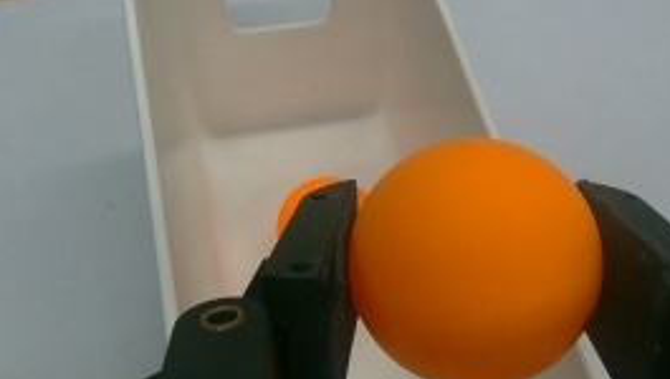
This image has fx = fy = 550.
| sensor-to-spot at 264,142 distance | 26.5 cm |
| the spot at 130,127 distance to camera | 27.4 cm |
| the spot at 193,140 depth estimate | 25.3 cm |
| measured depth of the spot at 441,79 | 18.9 cm |
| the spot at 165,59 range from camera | 21.6 cm |
